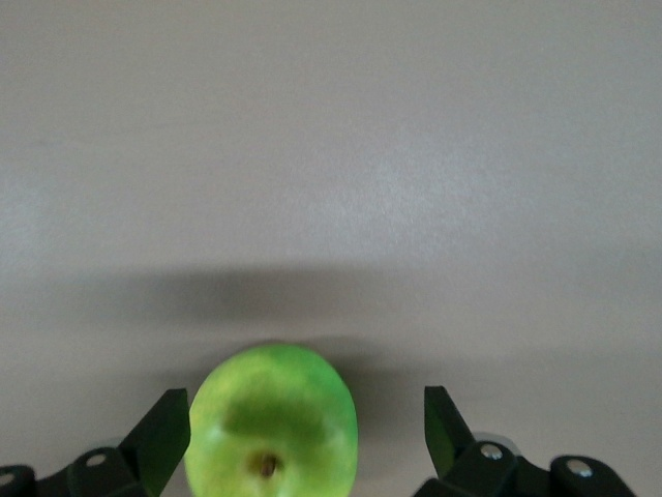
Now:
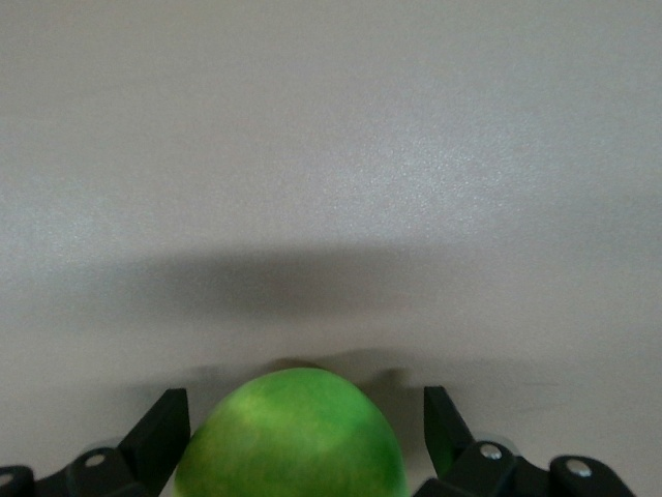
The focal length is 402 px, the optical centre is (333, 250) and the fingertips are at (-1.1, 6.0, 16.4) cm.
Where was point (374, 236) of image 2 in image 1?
[358, 258]
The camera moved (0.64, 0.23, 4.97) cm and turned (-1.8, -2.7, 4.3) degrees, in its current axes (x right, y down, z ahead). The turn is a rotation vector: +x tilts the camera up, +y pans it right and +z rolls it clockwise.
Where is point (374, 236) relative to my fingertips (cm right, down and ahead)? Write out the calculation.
In image 1: (358, 258)
Lens distortion: small
With the camera's turn undone = (358, 258) rotated by (1.8, 2.7, -4.3) degrees = (377, 243)
Parallax in y = 243 − 236 = 7 px, too small to triangulate
Depth by eye ≈ 17.0 cm
Right of the camera = (x − centre x) × depth / focal length = (374 − 333) × 17.0 / 402 = 1.7 cm
Down from the camera = (y − centre y) × depth / focal length = (236 − 250) × 17.0 / 402 = -0.6 cm
Offset = (right, down, depth) − fingertips = (1.7, -0.6, 17.0) − (-1.1, 6.0, 16.4) = (2.8, -6.6, 0.6) cm
Between the fingers? no
